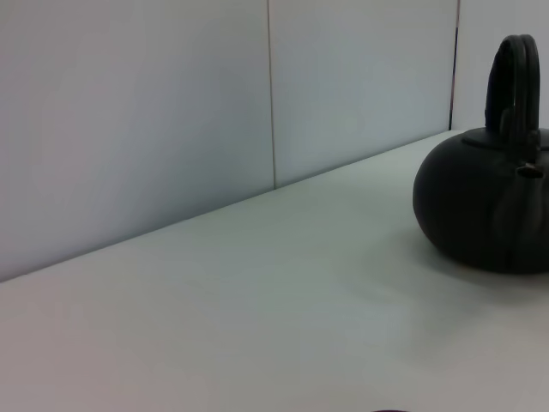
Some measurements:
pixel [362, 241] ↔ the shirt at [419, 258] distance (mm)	Not found.
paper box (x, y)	Not visible.
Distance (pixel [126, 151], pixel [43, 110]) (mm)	78
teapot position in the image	[485, 201]
